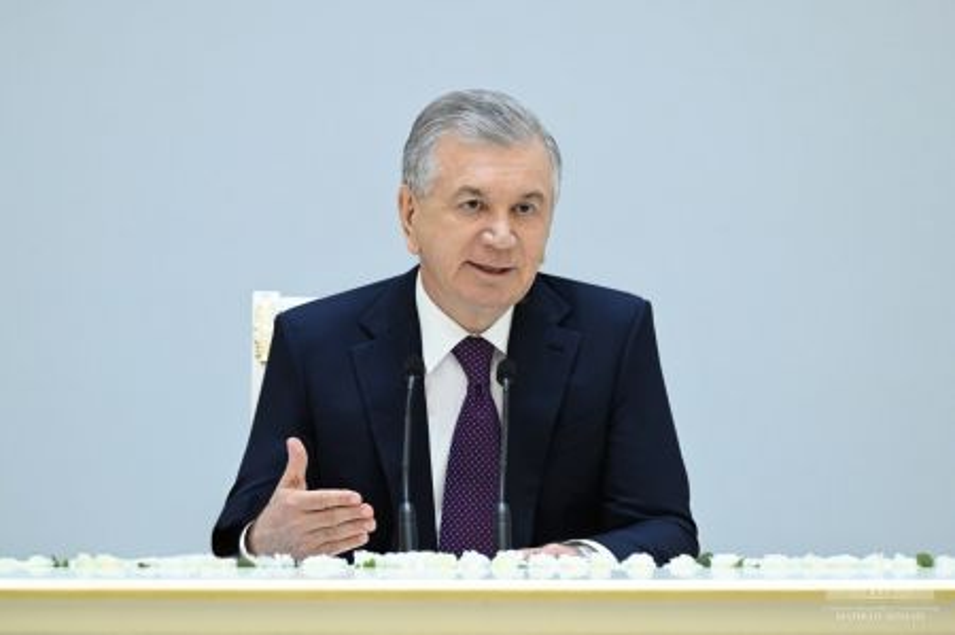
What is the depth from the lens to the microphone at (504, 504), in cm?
573.2
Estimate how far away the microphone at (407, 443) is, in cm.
566.1
